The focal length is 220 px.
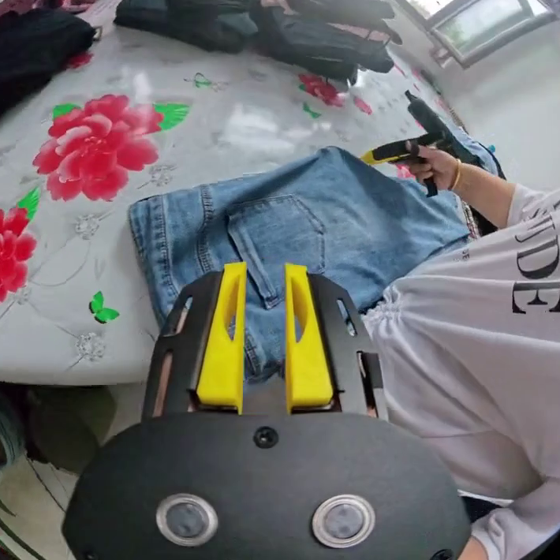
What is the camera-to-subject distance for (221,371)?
69 millimetres

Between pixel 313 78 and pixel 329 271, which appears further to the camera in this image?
pixel 313 78

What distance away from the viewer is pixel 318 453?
46mm

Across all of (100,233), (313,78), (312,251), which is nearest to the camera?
(100,233)

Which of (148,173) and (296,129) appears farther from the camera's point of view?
(296,129)

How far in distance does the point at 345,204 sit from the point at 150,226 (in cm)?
26.4

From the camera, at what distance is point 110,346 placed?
0.173 metres

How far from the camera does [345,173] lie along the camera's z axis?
1.085 feet

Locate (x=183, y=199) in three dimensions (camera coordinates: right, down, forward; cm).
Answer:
(-9.1, -7.6, 18.9)

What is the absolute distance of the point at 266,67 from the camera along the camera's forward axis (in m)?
0.325

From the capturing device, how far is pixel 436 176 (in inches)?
12.29

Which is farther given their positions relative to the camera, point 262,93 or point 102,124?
point 262,93

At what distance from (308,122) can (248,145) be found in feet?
0.498

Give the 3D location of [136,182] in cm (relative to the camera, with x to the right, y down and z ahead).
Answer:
(-16.3, -10.9, 20.5)

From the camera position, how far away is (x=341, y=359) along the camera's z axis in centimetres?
7.5

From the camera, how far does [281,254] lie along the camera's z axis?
0.246m

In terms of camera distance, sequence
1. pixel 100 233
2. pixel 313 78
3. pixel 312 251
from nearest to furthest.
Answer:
pixel 100 233 → pixel 312 251 → pixel 313 78

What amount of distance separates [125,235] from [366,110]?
2.035 ft

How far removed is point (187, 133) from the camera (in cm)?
23.9

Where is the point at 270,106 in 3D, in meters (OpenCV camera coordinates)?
(-0.014, -0.297, 0.309)

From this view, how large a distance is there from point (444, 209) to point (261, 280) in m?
0.569

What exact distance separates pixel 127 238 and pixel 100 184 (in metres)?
0.077

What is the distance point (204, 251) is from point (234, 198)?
0.064 m
